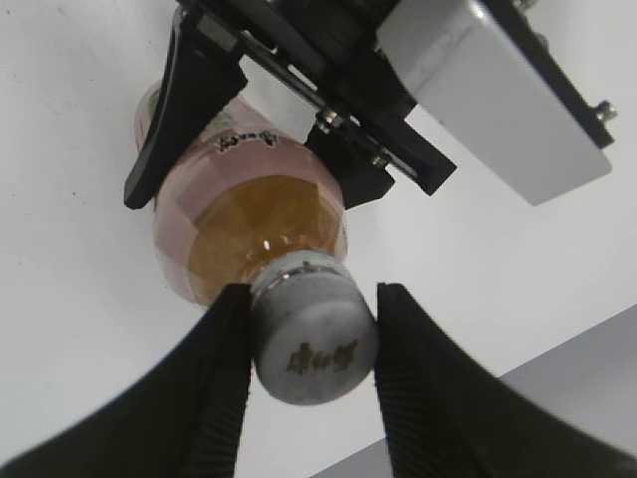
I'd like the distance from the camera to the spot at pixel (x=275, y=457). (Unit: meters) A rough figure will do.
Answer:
Around 0.44 m
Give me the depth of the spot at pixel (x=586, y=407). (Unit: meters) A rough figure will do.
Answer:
Around 0.53 m
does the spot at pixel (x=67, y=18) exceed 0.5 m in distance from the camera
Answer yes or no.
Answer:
No
